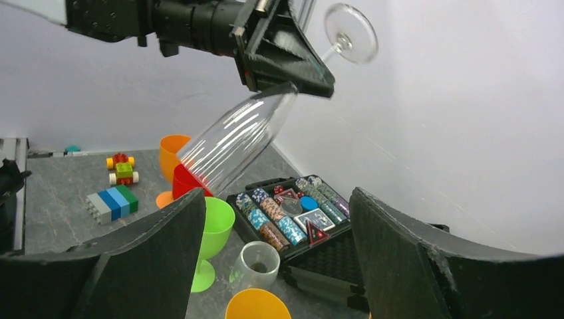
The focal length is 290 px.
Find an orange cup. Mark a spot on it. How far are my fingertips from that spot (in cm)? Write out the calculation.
Where the fingertips would meet: pixel (277, 192), depth: about 15.0 cm
Orange cup: pixel (173, 142), depth: about 63.3 cm
Ahead = object depth - fingertip depth = 63.3 - 15.0 = 48.3 cm
Right of the fingertips: about -23.5 cm
Down from the fingertips: about -5.6 cm
Straight-line distance = sqrt(ahead^2 + right^2 + down^2) = sqrt(48.3^2 + (-23.5)^2 + (-5.6)^2) = 54.0 cm
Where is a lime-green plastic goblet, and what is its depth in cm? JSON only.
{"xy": [220, 214], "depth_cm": 50.7}
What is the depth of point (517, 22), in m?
0.521
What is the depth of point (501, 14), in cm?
53.9
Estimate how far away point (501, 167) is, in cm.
55.5
